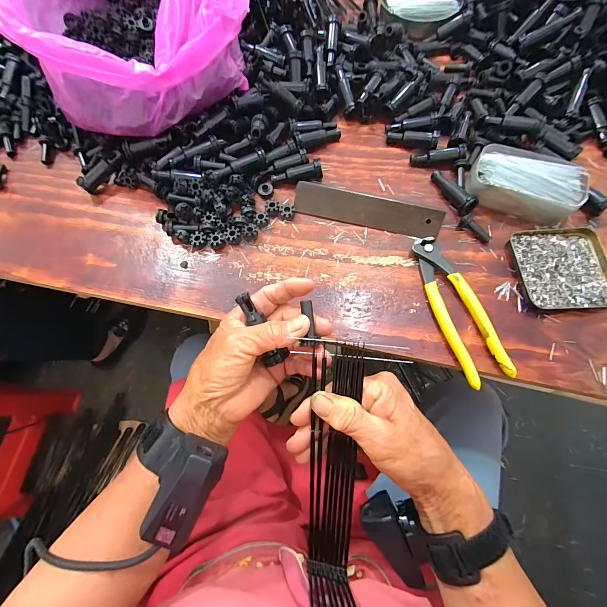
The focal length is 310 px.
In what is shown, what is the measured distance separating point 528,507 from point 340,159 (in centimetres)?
106.3

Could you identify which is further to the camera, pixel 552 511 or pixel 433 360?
pixel 552 511

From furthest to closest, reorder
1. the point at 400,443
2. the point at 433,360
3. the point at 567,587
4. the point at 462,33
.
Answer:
the point at 567,587, the point at 462,33, the point at 433,360, the point at 400,443

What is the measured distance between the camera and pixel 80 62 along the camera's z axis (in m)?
0.317

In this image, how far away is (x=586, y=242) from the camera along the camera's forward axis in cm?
35.2

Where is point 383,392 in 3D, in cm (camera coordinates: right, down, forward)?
(6.3, 7.0, 24.4)

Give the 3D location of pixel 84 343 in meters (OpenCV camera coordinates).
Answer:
(-0.734, 0.133, 1.040)

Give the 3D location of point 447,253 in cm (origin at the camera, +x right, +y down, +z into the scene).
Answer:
(16.7, -5.8, 36.0)

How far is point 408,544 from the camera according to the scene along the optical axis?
25.8cm

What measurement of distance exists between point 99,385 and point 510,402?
1292 mm

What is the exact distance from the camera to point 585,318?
12.95 inches

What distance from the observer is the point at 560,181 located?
0.348 meters

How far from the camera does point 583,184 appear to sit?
1.126ft

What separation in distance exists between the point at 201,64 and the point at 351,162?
8.27 inches

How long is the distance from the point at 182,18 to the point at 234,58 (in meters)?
0.072

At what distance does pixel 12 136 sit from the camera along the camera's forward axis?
440 millimetres

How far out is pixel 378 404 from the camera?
0.243 metres

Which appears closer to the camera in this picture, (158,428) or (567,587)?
(158,428)

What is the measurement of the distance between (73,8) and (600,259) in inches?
27.98

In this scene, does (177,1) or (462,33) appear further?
(462,33)

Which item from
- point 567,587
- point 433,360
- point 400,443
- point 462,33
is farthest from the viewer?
point 567,587

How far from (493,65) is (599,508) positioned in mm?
1173

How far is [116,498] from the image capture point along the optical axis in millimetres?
235
